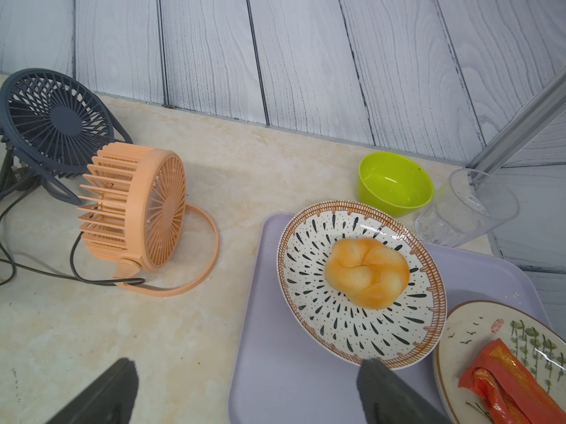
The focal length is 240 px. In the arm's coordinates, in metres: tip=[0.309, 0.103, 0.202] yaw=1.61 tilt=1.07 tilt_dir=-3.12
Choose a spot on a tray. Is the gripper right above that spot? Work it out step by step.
Tray: pixel (274, 393)
Spot straight below the gripper: (242, 388)
Gap right in the picture ≈ 0.034 m
Gap up in the picture ≈ -0.004 m
Picture right, in the arm's axes = (cos(yaw), sin(yaw)) = (cos(1.61), sin(1.61)) = (-0.039, 0.999)
Picture up, in the arm's axes = (-sin(yaw), cos(yaw)) = (-0.999, -0.039)
Move = gap right × picture right + gap up × picture up = 0.034 × (-0.039, 0.999) + (-0.004) × (-0.999, -0.039) = (0.003, 0.034) m
Target = tip + move = (0.309, 0.103) + (0.003, 0.034) = (0.312, 0.137) m
Length of the move = √(0.003² + 0.034²) = 0.034 m
Lined up (within 0.02 m)? 0.034 ≥ 0.02, so no
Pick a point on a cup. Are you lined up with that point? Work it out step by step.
Cup: pixel (477, 214)
Spot straight below the gripper: (242, 388)
Gap right in the picture ≈ 0.275 m
Gap up in the picture ≈ 0.163 m
Picture right, in the arm's axes = (cos(yaw), sin(yaw)) = (cos(1.61), sin(1.61)) = (-0.039, 0.999)
Picture up, in the arm's axes = (-sin(yaw), cos(yaw)) = (-0.999, -0.039)
Move = gap right × picture right + gap up × picture up = 0.275 × (-0.039, 0.999) + 0.163 × (-0.999, -0.039) = (-0.174, 0.268) m
Target = tip + move = (0.309, 0.103) + (-0.174, 0.268) = (0.135, 0.371) m
Length of the move = √((-0.174)² + 0.268²) = 0.320 m
Lined up (within 0.02 m)? 0.320 ≥ 0.02, so no
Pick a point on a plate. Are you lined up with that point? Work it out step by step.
Plate: pixel (394, 334)
Spot straight below the gripper: (242, 388)
Gap right in the picture ≈ 0.171 m
Gap up in the picture ≈ 0.049 m
Picture right, in the arm's axes = (cos(yaw), sin(yaw)) = (cos(1.61), sin(1.61)) = (-0.039, 0.999)
Picture up, in the arm's axes = (-sin(yaw), cos(yaw)) = (-0.999, -0.039)
Move = gap right × picture right + gap up × picture up = 0.171 × (-0.039, 0.999) + 0.049 × (-0.999, -0.039) = (-0.056, 0.169) m
Target = tip + move = (0.309, 0.103) + (-0.056, 0.169) = (0.253, 0.272) m
Length of the move = √((-0.056)² + 0.169²) = 0.178 m
Lined up (within 0.02 m)? 0.178 ≥ 0.02, so no
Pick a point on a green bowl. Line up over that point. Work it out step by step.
Green bowl: pixel (394, 187)
Spot straight below the gripper: (242, 388)
Gap right in the picture ≈ 0.251 m
Gap up in the picture ≈ 0.270 m
Picture right, in the arm's axes = (cos(yaw), sin(yaw)) = (cos(1.61), sin(1.61)) = (-0.039, 0.999)
Picture up, in the arm's axes = (-sin(yaw), cos(yaw)) = (-0.999, -0.039)
Move = gap right × picture right + gap up × picture up = 0.251 × (-0.039, 0.999) + 0.270 × (-0.999, -0.039) = (-0.280, 0.240) m
Target = tip + move = (0.309, 0.103) + (-0.280, 0.240) = (0.029, 0.343) m
Length of the move = √((-0.280)² + 0.240²) = 0.369 m
Already lined up (within 0.02 m)? 0.369 ≥ 0.02, so no
